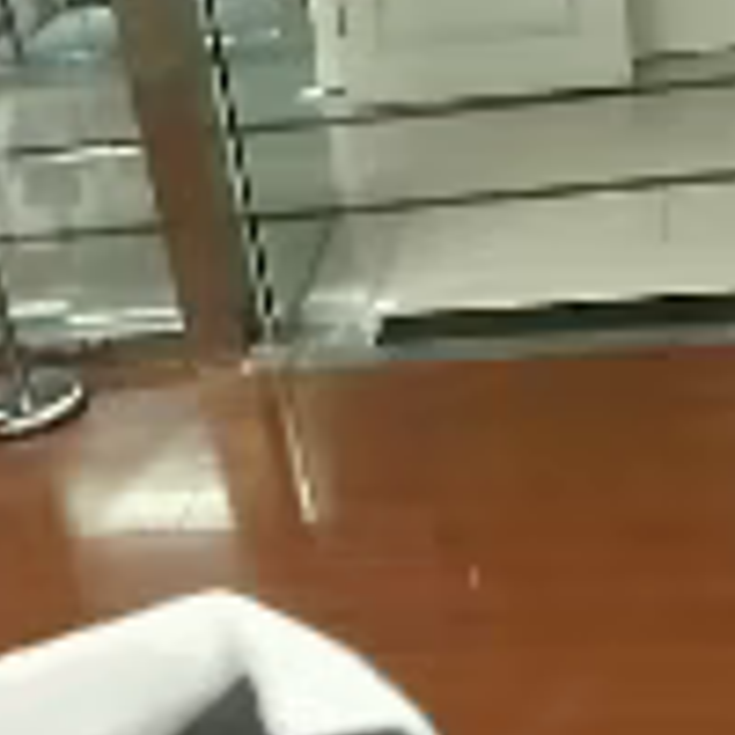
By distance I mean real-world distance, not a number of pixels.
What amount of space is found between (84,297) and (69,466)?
358 mm

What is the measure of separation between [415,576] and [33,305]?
1031mm

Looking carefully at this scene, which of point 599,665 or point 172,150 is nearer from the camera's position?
point 599,665

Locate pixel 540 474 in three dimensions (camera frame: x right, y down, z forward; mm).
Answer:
(243, 151, 2396)

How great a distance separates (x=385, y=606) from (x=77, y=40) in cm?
106.6

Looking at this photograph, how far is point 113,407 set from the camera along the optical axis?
2.821m

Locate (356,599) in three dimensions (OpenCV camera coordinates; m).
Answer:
(-0.015, 0.307, 2.231)

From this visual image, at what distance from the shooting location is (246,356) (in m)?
2.827

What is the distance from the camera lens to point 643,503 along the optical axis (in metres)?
2.293

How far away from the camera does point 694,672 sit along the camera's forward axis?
1987mm

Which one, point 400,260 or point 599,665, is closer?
point 599,665

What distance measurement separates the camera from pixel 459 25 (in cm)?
246.5

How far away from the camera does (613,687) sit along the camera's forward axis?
199.2cm

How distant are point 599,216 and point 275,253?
1.715 feet

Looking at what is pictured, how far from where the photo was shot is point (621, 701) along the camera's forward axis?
1966mm

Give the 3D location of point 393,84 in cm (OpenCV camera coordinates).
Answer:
(3.7, -42.3, 253.0)

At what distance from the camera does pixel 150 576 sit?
2373mm

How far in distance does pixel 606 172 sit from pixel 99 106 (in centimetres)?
81.8

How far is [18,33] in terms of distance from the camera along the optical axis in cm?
267.6

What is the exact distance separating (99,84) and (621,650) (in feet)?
4.141
